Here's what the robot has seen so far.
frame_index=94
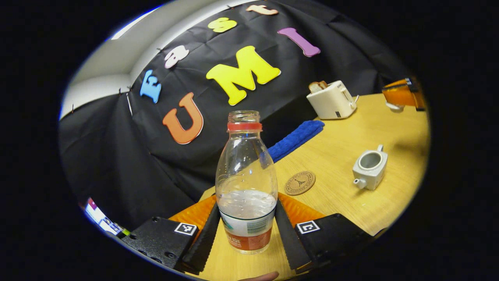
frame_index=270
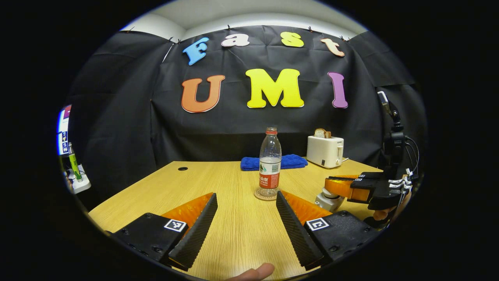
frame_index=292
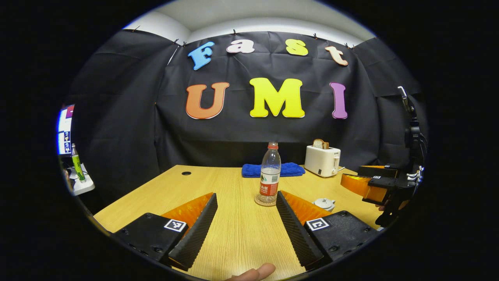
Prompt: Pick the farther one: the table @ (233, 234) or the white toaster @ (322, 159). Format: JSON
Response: {"estimate": "white toaster"}

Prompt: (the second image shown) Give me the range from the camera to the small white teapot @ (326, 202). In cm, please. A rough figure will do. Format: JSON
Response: {"estimate_cm": 19}

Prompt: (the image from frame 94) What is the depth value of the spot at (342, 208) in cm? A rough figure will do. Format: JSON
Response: {"estimate_cm": 15}

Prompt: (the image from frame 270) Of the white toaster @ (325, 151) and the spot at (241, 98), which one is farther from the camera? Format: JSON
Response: {"estimate": "spot at (241, 98)"}

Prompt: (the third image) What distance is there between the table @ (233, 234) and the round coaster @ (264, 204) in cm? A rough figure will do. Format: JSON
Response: {"estimate_cm": 16}

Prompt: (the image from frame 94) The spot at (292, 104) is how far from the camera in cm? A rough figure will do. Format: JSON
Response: {"estimate_cm": 57}

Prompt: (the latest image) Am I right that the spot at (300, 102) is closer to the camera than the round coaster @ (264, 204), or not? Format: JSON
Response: {"estimate": false}

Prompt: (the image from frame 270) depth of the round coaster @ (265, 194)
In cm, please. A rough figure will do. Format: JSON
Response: {"estimate_cm": 33}

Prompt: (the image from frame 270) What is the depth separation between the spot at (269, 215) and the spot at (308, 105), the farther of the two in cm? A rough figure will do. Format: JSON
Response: {"estimate_cm": 42}

